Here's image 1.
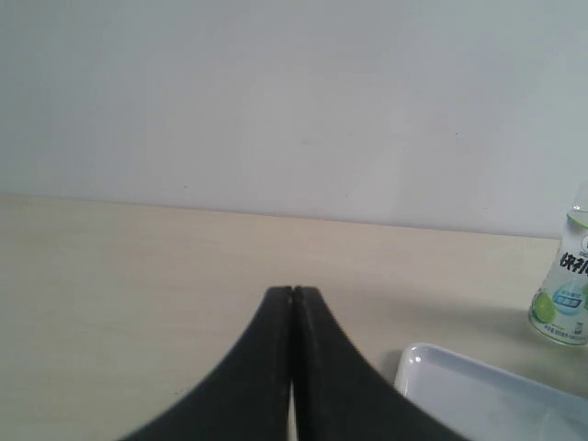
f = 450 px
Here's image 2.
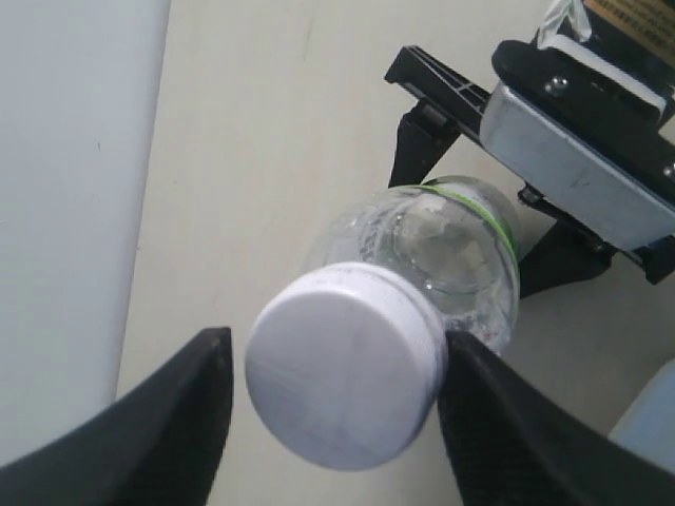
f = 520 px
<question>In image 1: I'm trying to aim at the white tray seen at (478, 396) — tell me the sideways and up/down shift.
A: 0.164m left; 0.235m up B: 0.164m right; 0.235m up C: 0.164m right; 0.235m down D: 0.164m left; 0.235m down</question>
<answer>C</answer>
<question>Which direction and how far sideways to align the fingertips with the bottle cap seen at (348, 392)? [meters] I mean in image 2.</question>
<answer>0.001m right</answer>
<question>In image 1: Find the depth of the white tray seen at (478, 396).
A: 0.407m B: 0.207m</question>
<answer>A</answer>
